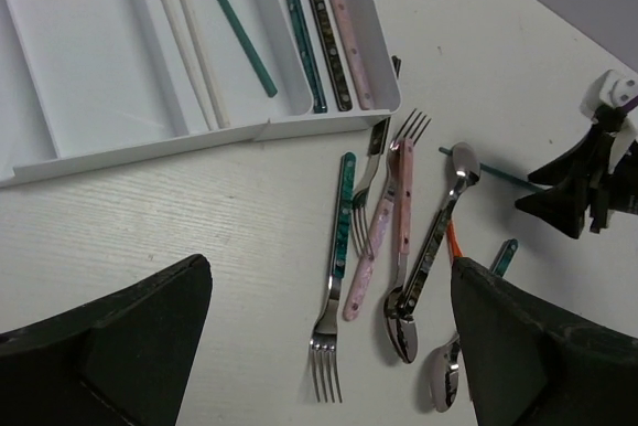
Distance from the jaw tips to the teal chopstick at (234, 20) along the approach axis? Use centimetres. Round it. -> 27 centimetres.
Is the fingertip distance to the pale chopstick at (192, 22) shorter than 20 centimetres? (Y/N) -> N.
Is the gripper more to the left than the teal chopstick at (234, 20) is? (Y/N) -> N.
